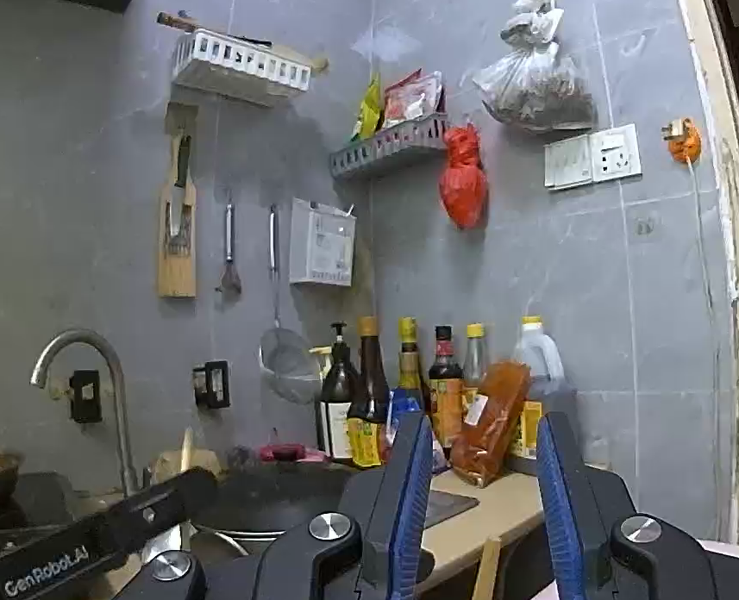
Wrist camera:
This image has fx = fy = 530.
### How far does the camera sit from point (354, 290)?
roughly 1.116 meters

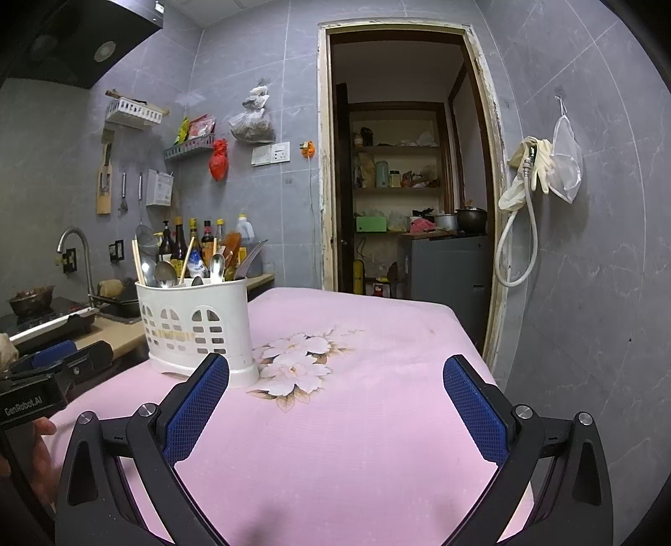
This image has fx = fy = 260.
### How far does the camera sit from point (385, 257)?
roughly 2.163 meters

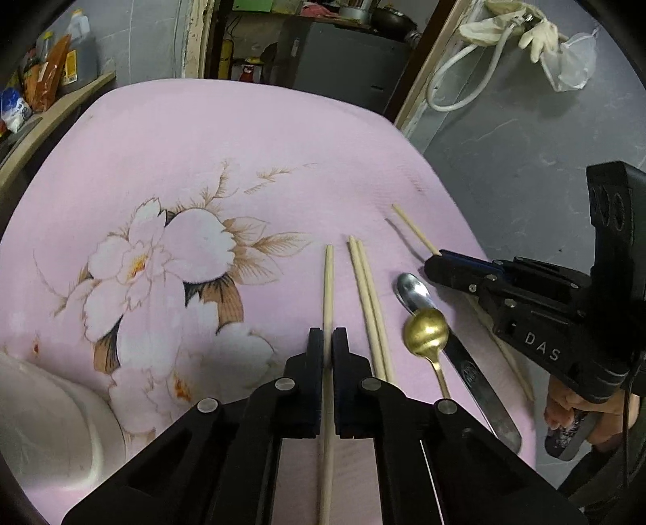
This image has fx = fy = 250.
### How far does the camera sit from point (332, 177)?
roughly 0.194 meters

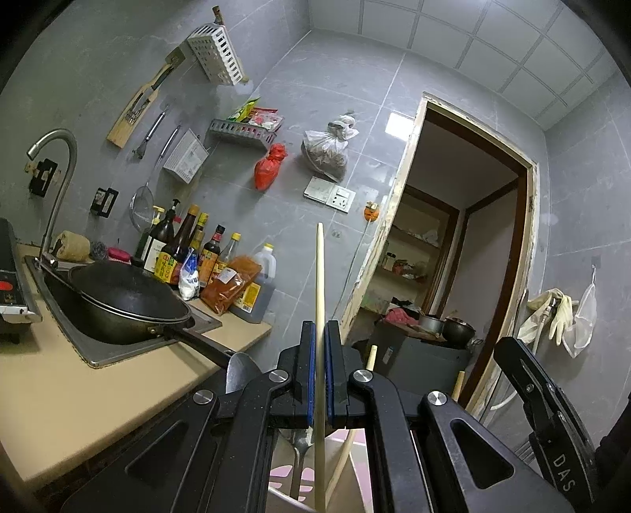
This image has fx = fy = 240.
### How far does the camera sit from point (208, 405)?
roughly 0.062 meters

